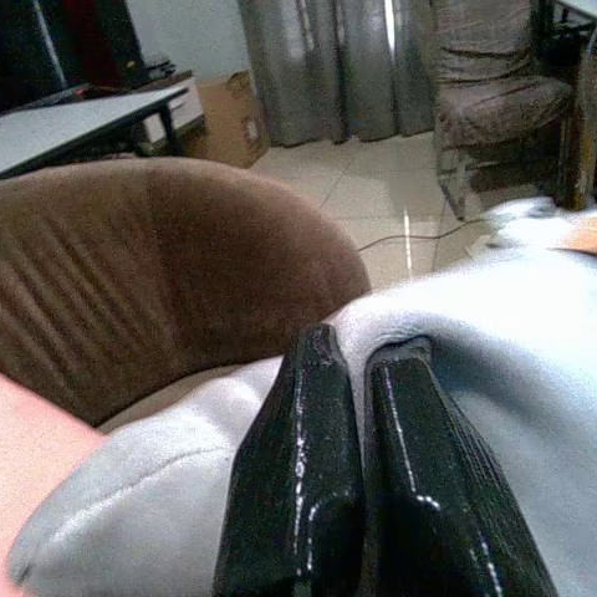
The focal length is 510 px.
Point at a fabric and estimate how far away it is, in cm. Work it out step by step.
Position in the image: (103, 280)
Edge pixels: (95, 163), (153, 391)
Size in pixels = sqrt((153 - 95)^2 + (391 - 163)^2) = 235 px
True size: about 36.6 cm
Depth = focal length * true size / size in pixels = 510 * 36.6 / 235 = 79.4 cm
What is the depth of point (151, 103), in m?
1.216
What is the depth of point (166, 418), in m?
0.124
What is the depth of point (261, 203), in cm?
73.1
